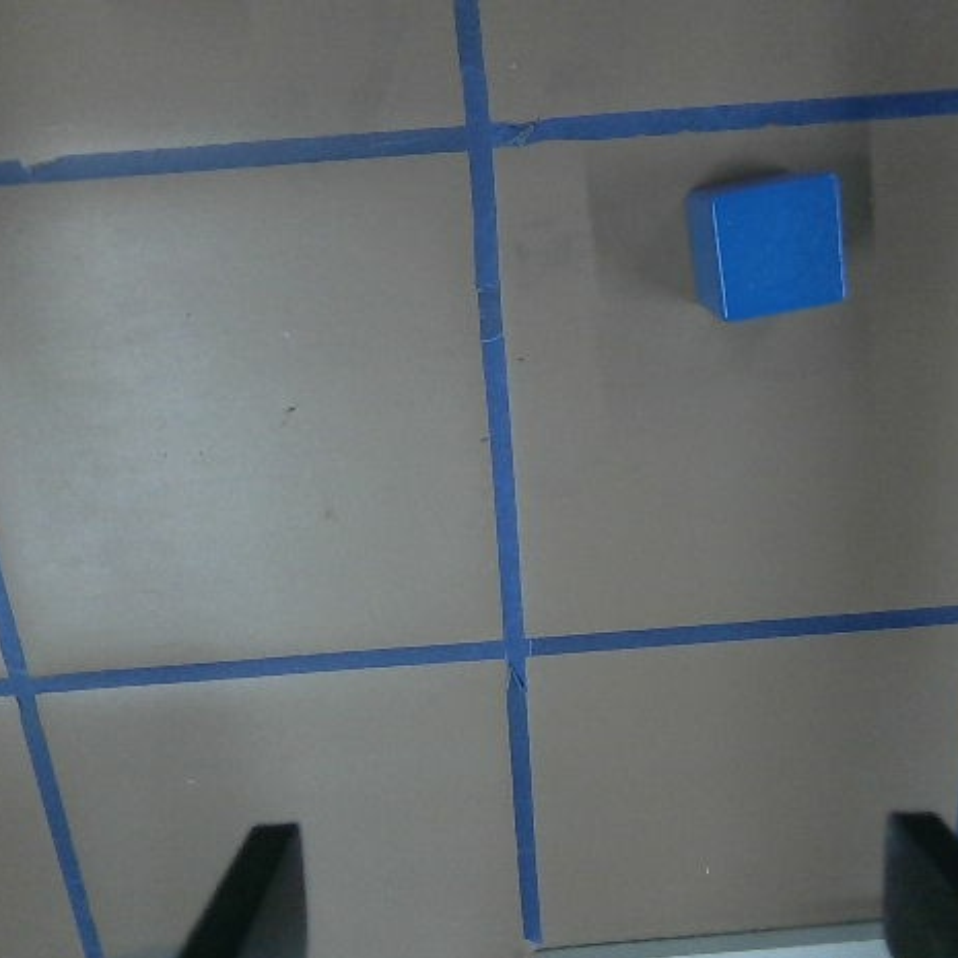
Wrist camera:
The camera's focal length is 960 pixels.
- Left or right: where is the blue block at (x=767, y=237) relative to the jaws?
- right
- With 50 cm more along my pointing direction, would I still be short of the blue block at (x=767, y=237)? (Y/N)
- N
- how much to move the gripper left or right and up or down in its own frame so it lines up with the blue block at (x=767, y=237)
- 8.1 cm right, then 13.5 cm up
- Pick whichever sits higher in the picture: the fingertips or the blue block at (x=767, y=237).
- the blue block at (x=767, y=237)
